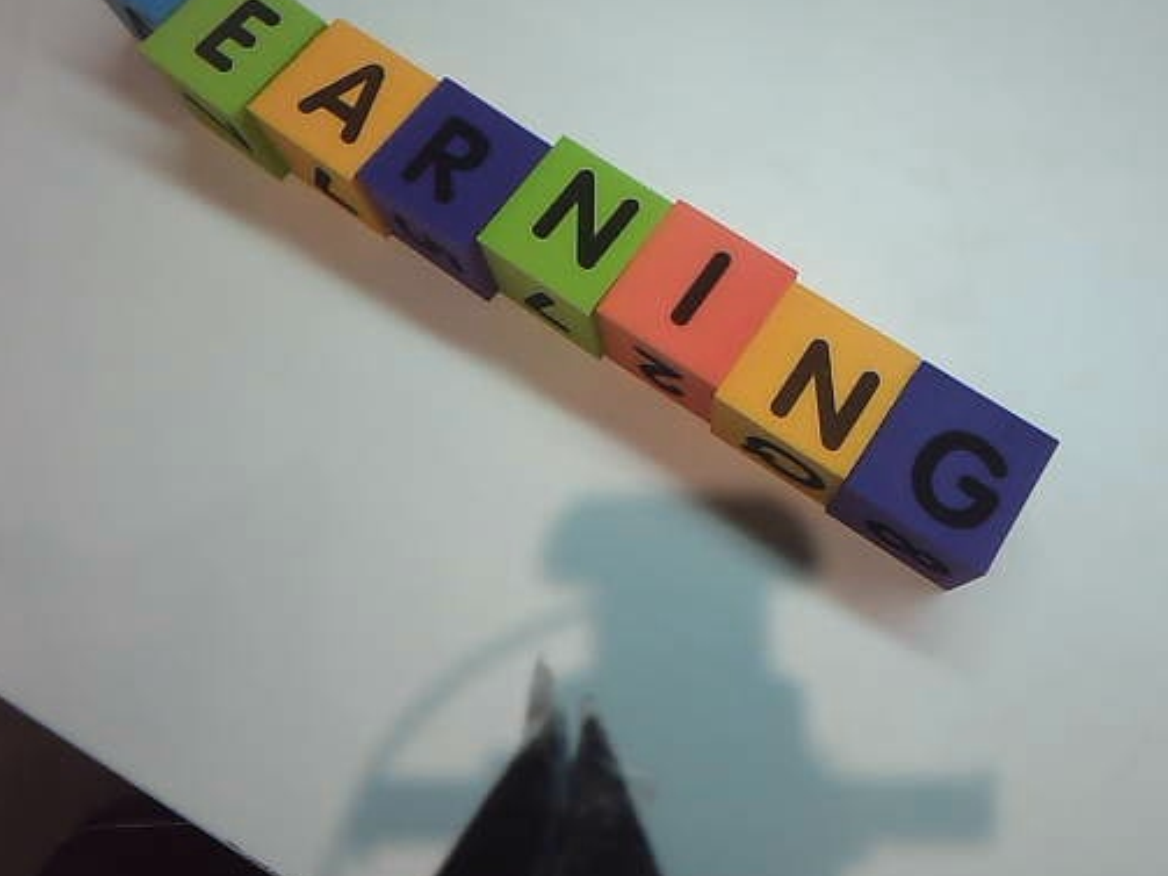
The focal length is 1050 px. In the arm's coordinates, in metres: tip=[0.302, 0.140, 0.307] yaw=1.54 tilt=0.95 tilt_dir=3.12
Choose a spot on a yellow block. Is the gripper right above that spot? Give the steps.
Yellow block: at (818, 379)
Spot straight below the gripper: (655, 766)
Error right in the image ≈ 0.052 m
Error up in the image ≈ 0.119 m
Image right, in the arm's axes = (cos(yaw), sin(yaw)) = (cos(1.54), sin(1.54)) = (0.031, 1.000)
Image up, in the arm's axes = (-sin(yaw), cos(yaw)) = (-1.000, 0.031)
Move = error right × image right + error up × image up = 0.052 × (0.031, 1.000) + 0.119 × (-1.000, 0.031) = (-0.117, 0.056) m
Goal = tip + move = (0.302, 0.140) + (-0.117, 0.056) = (0.185, 0.196) m
Length of the move = √((-0.117)² + 0.056²) = 0.130 m
Lined up (within 0.02 m)? 0.130 ≥ 0.02, so no
